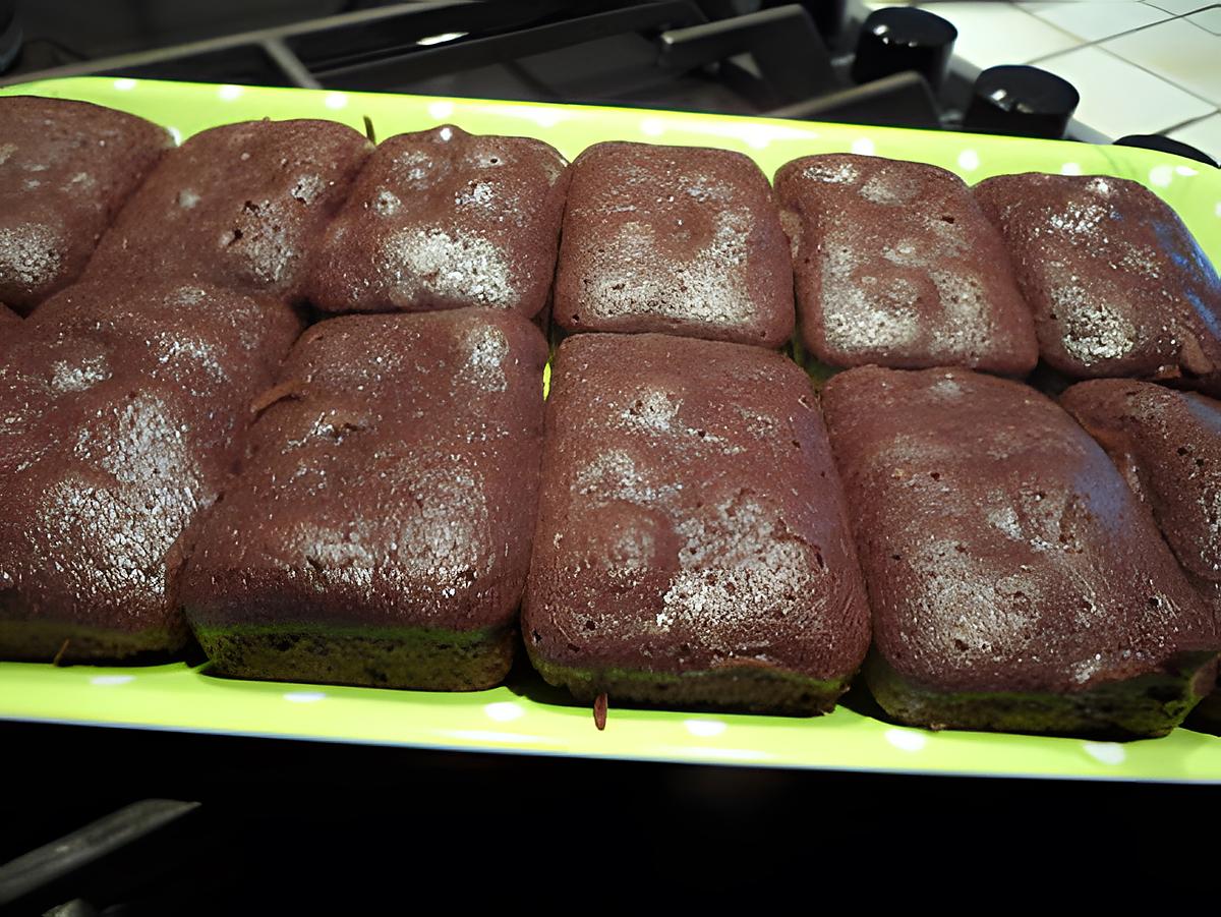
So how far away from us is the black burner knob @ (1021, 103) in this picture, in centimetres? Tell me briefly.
It's 36.1 cm away.

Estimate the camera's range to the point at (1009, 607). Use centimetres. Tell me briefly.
The camera is 22.7 cm from the point at (1009, 607).

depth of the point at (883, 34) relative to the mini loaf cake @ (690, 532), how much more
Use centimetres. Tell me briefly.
Around 15.6 cm deeper.

